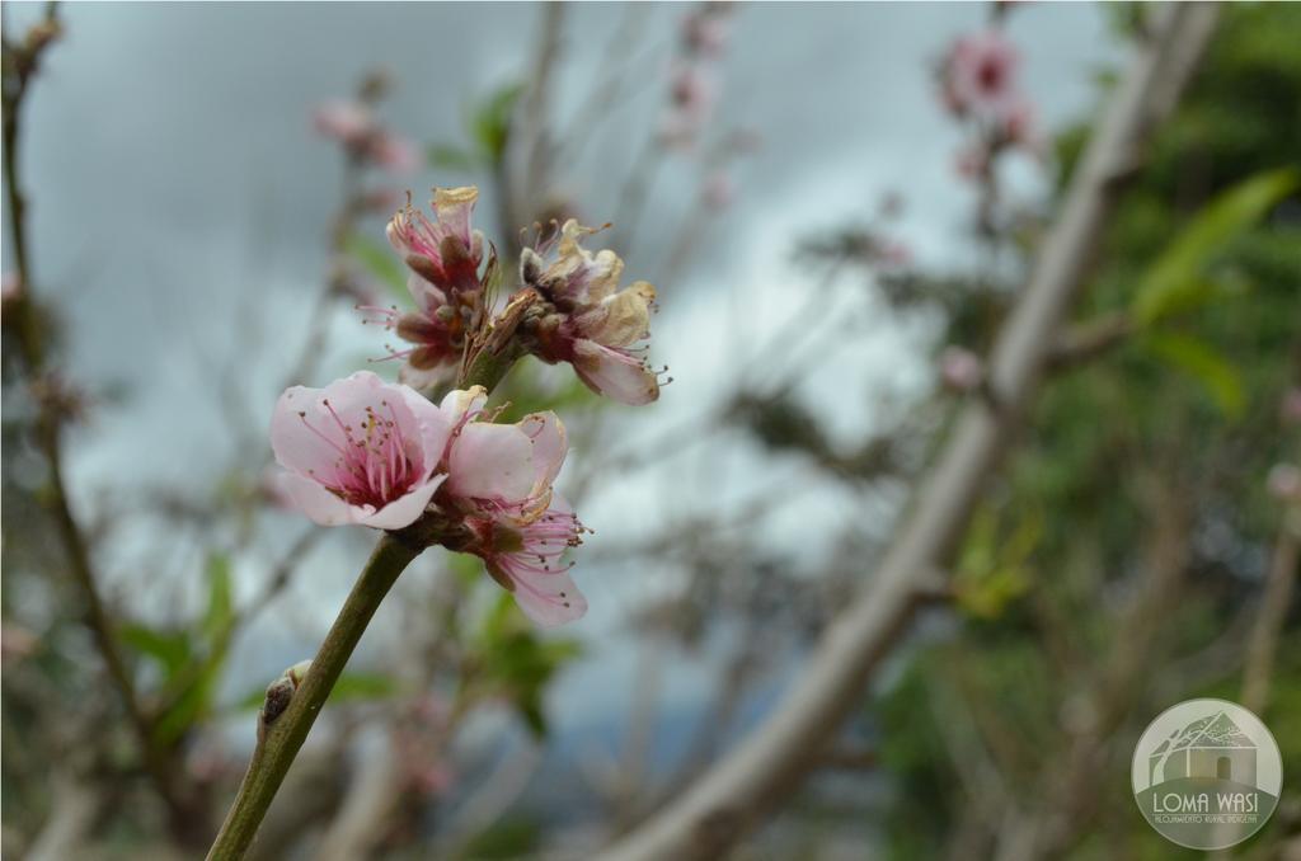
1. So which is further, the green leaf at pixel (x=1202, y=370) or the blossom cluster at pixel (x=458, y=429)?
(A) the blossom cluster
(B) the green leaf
(B) the green leaf
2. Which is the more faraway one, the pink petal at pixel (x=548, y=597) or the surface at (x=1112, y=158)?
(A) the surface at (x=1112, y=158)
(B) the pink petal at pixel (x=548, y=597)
(A) the surface at (x=1112, y=158)
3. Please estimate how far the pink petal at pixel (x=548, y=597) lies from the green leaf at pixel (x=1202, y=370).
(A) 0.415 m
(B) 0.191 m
(A) 0.415 m
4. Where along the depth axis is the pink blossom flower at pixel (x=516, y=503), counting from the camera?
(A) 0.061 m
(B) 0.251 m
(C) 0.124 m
(B) 0.251 m
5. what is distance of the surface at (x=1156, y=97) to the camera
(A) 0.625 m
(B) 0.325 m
(A) 0.625 m
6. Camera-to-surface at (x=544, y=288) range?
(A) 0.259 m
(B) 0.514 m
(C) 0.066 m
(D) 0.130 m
(A) 0.259 m
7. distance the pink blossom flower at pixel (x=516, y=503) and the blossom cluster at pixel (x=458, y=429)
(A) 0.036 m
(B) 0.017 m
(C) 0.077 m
(B) 0.017 m
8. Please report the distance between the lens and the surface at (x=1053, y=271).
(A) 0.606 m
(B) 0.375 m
(A) 0.606 m
